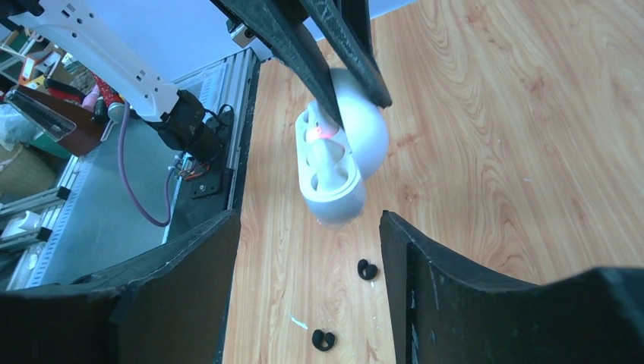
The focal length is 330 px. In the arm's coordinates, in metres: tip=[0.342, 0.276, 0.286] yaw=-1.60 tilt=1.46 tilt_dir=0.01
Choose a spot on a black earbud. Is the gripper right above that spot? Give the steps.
Black earbud: at (367, 269)
Going straight down, the gripper lands at: (404, 320)
Gap right in the image ≈ -0.035 m
Gap up in the image ≈ 0.058 m
Image right, in the arm's axes = (cos(yaw), sin(yaw)) = (cos(-1.60), sin(-1.60)) = (-0.029, -1.000)
Image up, in the arm's axes = (-sin(yaw), cos(yaw)) = (1.000, -0.029)
Move = gap right * image right + gap up * image up = -0.035 * (-0.029, -1.000) + 0.058 * (1.000, -0.029) = (0.059, 0.033) m
Target = tip + move = (0.342, 0.276) + (0.059, 0.033) = (0.401, 0.309) m
Length of the move = sqrt(0.059^2 + 0.033^2) = 0.068 m
Lined up (within 0.02 m)? 0.068 >= 0.02, so no
